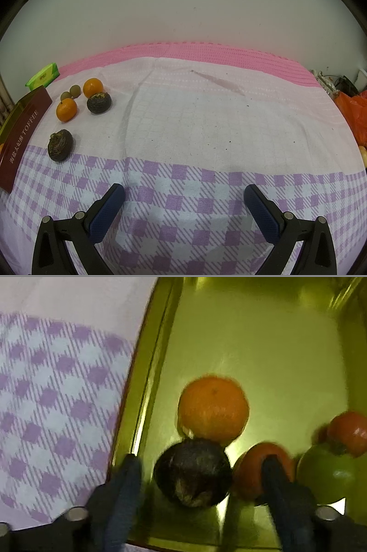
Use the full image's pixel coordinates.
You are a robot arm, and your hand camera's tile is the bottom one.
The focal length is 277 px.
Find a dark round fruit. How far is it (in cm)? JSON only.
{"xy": [193, 475], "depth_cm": 12.6}
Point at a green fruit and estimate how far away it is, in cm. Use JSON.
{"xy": [327, 475], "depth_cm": 13.5}
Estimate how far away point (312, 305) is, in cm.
21.4
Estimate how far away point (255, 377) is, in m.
0.185
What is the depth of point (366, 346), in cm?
20.5
